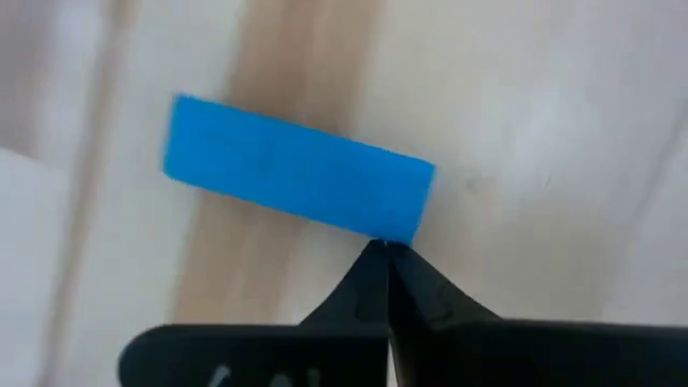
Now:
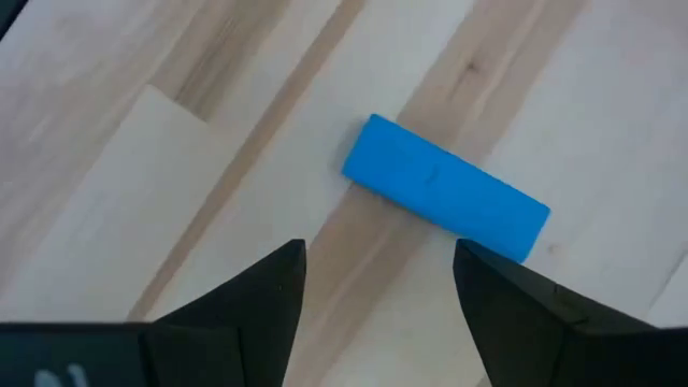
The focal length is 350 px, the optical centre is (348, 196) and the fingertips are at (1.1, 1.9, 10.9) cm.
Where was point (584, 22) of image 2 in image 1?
out of view
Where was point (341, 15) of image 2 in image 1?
out of view
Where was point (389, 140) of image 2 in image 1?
[204, 125]
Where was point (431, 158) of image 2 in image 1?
[260, 136]
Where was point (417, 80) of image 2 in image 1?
[228, 32]
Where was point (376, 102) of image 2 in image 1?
[194, 74]
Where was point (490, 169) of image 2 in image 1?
[359, 121]
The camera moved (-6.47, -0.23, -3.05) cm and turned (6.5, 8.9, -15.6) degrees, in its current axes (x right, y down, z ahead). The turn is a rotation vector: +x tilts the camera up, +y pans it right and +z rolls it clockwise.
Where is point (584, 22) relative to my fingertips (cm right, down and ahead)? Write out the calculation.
Match in image 1: out of view, so can't triangulate
Depth ≈ 14.5 cm
Right of the camera ≈ 9.9 cm
Down from the camera ≈ -7.3 cm
Offset = (right, down, depth) − fingertips = (9.9, -7.3, 14.5) − (1.1, 1.9, 10.9) = (8.8, -9.2, 3.6) cm
Between the fingers? no
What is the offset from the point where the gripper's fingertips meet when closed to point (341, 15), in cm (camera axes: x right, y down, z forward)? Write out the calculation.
Match in image 1: out of view, so can't triangulate
Depth ≈ 14.3 cm
Right of the camera = (x − centre x) × depth ÷ focal length = (341 − 348) × 14.3 ÷ 350 = -0.3 cm
Down from the camera = (y − centre y) × depth ÷ focal length = (15 − 196) × 14.3 ÷ 350 = -7.4 cm
Offset = (right, down, depth) − fingertips = (-0.3, -7.4, 14.3) − (1.1, 1.9, 10.9) = (-1.4, -9.3, 3.4) cm
Between the fingers? no
